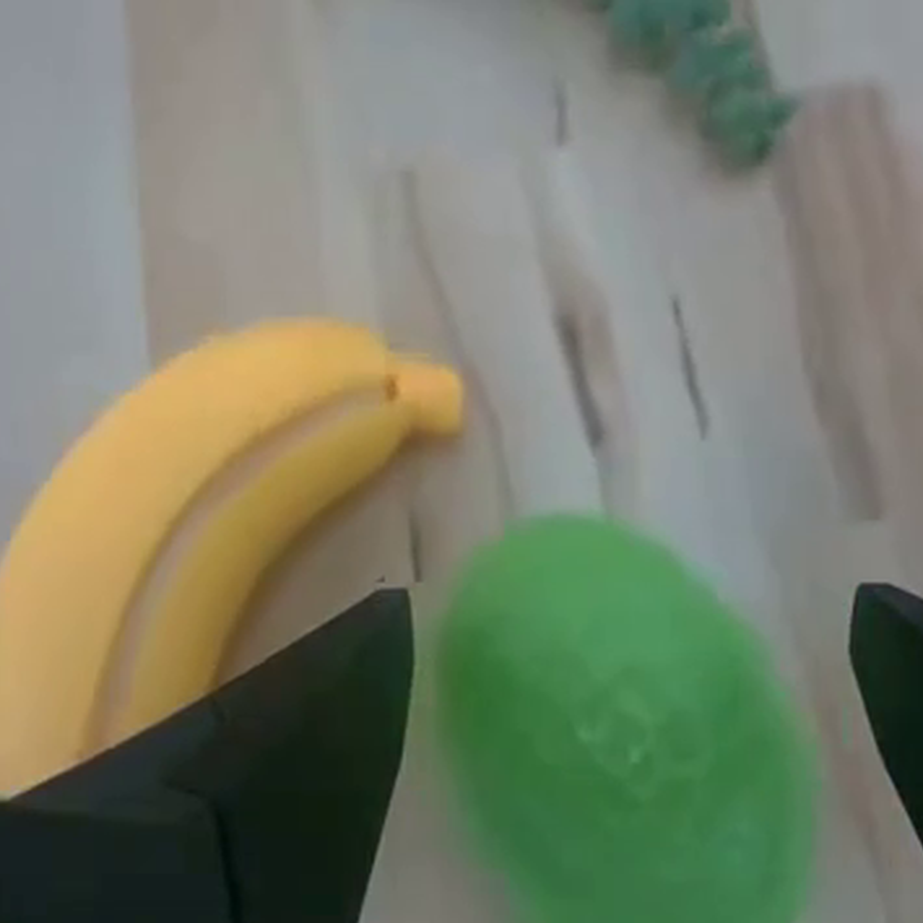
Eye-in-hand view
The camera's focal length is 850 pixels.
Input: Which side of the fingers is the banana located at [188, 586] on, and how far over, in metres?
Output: Something like 0.065m left.
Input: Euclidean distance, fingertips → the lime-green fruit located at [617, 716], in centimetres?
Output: roughly 2.3cm
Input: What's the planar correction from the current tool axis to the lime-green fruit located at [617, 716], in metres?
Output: The gripper should go 0.002m left and 0.022m down.
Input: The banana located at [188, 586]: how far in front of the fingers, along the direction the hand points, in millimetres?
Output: Roughly 14mm.
